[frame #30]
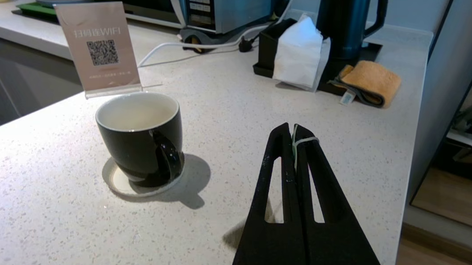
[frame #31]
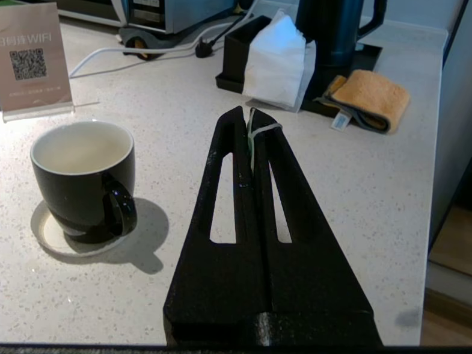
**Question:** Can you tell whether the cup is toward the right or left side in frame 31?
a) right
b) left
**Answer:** b

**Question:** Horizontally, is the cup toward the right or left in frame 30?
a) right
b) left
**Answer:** b

